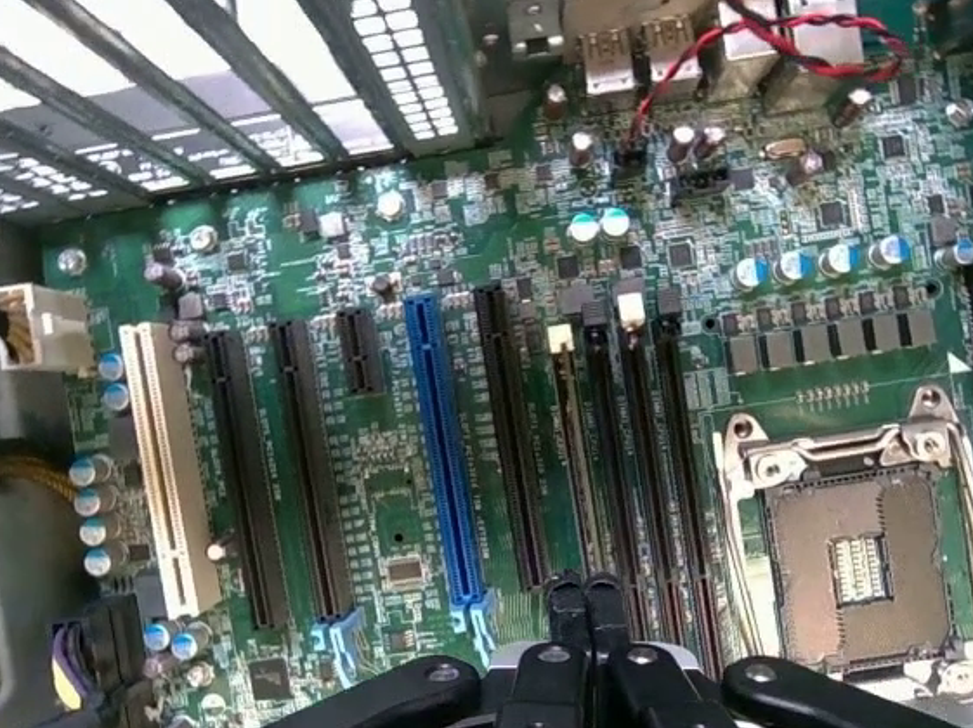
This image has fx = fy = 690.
### How much jaw opening does the bare CPU socket require in centimetres?
4.7

### What's the camera's distance to the bare CPU socket in centimetres?
20.3

### what's the real distance the bare CPU socket @ [852, 567] to the thin strip @ [569, 463]
Give it in centimetres.
9.0

